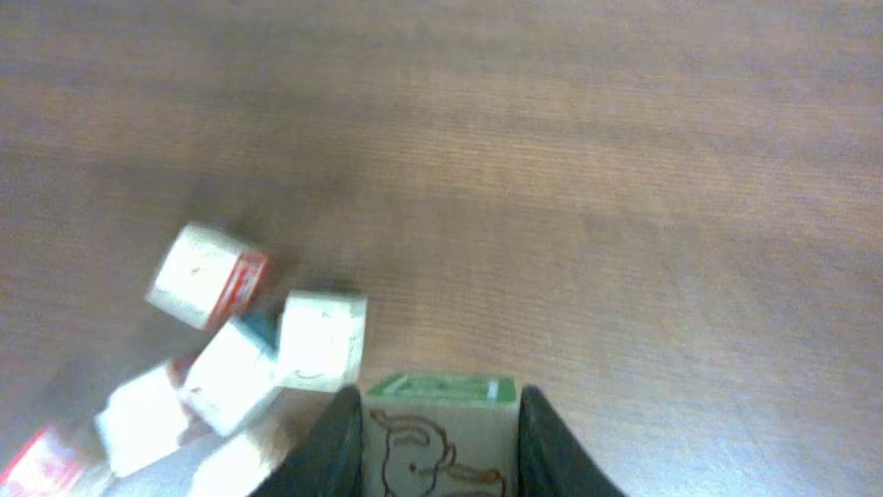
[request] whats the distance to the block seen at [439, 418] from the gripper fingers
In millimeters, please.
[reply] I'd put it at 16 millimeters.
